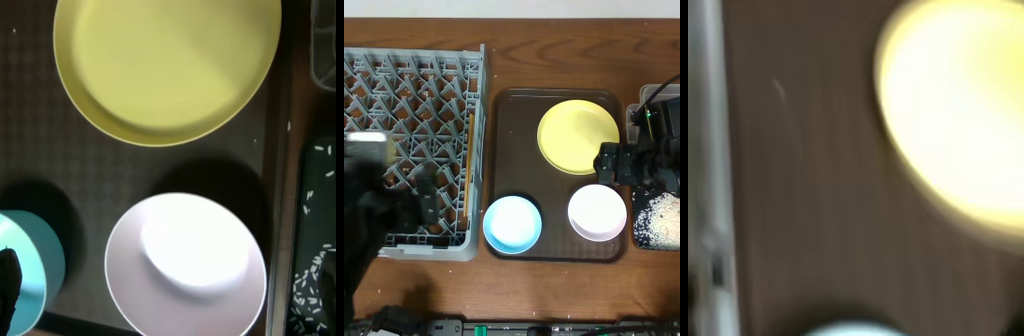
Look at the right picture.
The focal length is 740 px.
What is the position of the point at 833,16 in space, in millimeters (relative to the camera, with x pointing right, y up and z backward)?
(-17, 111, -545)

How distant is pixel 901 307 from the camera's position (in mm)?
480

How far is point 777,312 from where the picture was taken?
0.449 m

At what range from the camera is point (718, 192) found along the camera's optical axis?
0.360m

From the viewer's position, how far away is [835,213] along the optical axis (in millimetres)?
487

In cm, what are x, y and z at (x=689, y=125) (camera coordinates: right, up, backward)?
(-9.4, 2.4, -40.8)

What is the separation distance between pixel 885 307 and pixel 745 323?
8.8 cm

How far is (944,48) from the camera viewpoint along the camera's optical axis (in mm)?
562

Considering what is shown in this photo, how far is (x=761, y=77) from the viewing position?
504mm

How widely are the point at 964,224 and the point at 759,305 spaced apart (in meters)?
0.151

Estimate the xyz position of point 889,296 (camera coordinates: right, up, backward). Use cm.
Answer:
(1.7, -7.8, -47.9)

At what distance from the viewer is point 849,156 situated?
0.506m

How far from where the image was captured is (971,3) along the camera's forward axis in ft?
1.887

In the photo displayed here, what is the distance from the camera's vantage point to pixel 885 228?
49.5 cm
